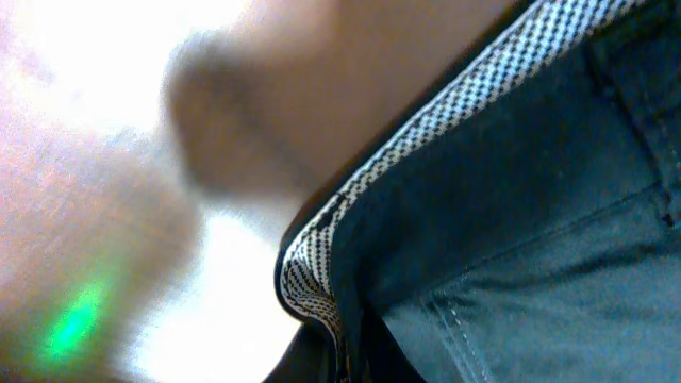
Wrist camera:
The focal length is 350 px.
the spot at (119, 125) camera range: 6.3 centimeters.
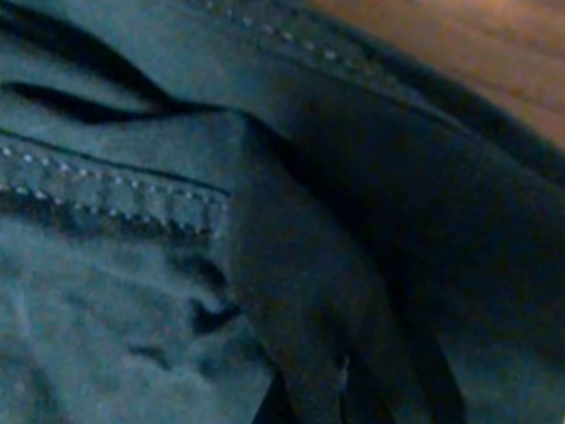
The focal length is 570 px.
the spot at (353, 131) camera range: 10.1 centimeters.
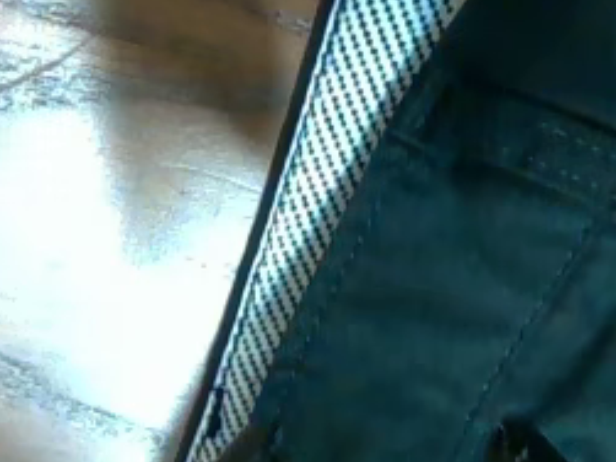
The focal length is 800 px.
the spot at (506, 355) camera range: 13.9 centimeters.
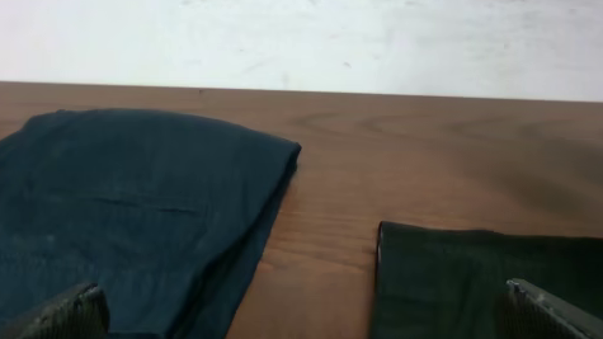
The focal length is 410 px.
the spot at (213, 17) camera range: 54.7 centimeters.
